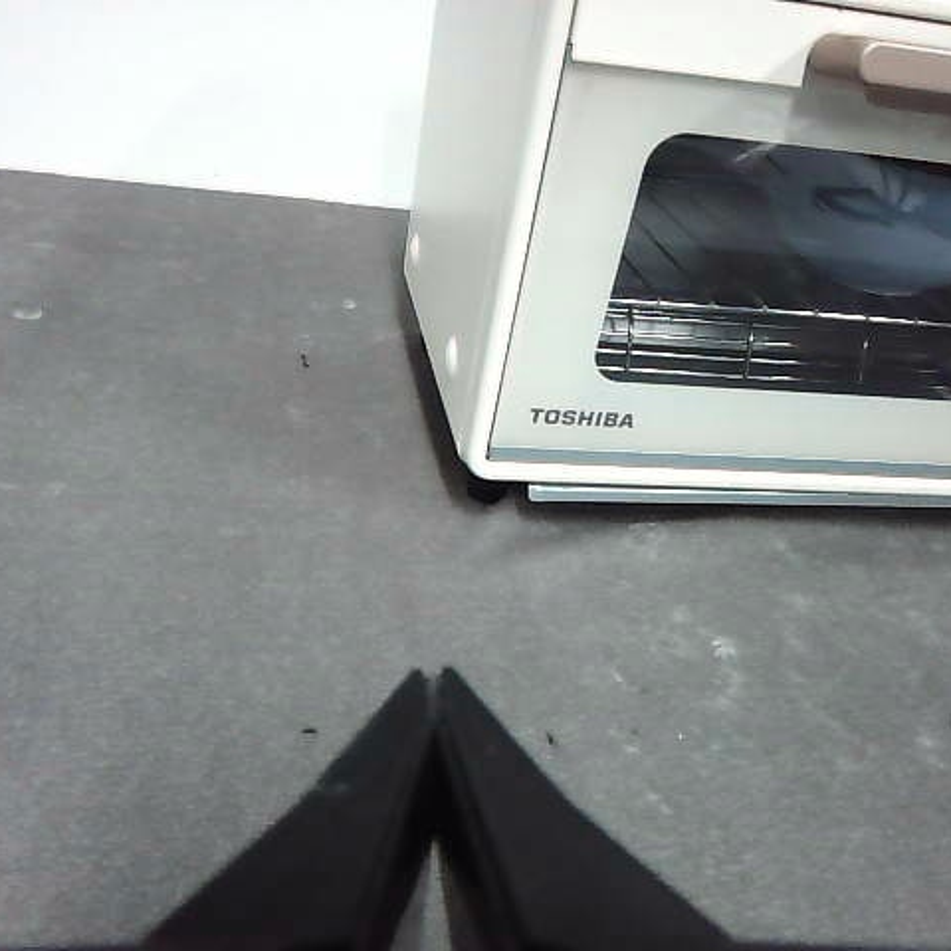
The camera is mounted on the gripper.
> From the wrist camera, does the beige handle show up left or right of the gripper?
Right.
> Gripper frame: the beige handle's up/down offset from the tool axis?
87 millimetres up.
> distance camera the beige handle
254 millimetres.
